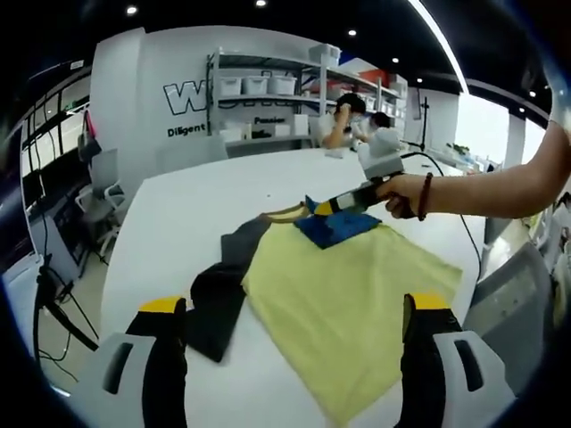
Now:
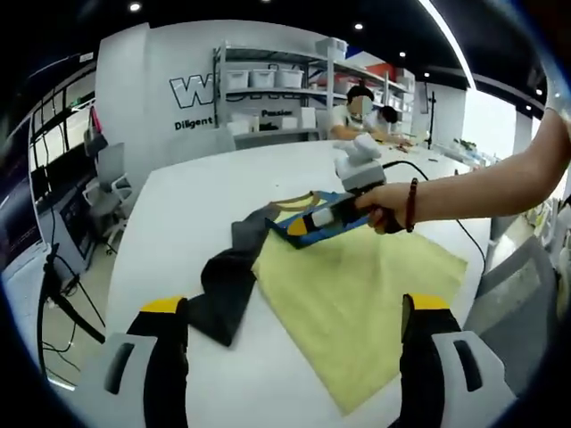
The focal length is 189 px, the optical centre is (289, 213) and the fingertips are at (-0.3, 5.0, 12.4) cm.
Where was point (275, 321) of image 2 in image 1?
[265, 337]
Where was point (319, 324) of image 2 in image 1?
[311, 338]
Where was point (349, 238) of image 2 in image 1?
[341, 250]
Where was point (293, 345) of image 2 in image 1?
[284, 361]
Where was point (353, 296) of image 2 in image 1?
[346, 309]
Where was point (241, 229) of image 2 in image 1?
[231, 242]
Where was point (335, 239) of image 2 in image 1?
[327, 251]
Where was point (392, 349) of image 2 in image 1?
[385, 362]
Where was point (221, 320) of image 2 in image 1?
[211, 337]
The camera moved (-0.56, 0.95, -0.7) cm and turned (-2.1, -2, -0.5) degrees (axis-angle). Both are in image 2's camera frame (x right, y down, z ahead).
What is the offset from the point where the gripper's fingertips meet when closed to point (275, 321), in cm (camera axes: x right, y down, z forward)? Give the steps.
Match in image 1: (265, 337)
Lens distortion: too large to triangulate
Estimated depth ≈ 21.6 cm
Right of the camera ≈ -1.9 cm
Down from the camera ≈ 14.0 cm
From the fingertips = (right, down, depth) - fingertips = (-1.9, 14.0, 21.6) - (-0.3, 5.0, 12.4) = (-1.6, 9.0, 9.2) cm
If I closed now, would that point be between the fingertips? no
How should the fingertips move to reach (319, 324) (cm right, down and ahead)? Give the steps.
Match in image 1: (311, 338)
Lens distortion: too large to triangulate
Estimated depth ≈ 21.0 cm
Right of the camera ≈ 3.9 cm
Down from the camera ≈ 14.1 cm
From the fingertips = (right, down, depth) - fingertips = (3.9, 14.1, 21.0) - (-0.3, 5.0, 12.4) = (4.2, 9.1, 8.6) cm
If I closed now, would that point be between the fingertips? no
